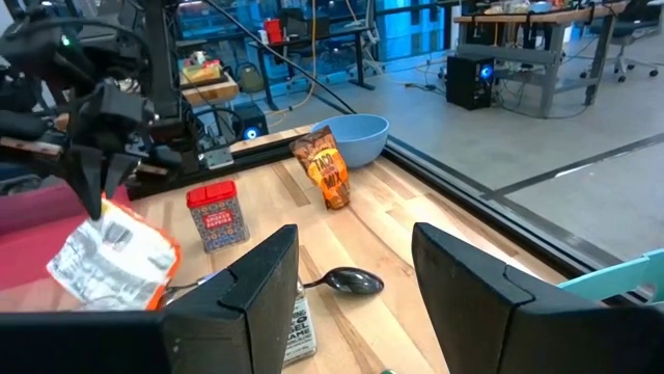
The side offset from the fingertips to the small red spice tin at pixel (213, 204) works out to seven inches left.
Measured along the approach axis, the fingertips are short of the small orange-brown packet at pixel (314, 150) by sixteen inches.
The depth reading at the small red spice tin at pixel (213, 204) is eighteen inches.
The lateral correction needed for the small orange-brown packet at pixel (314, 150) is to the left.
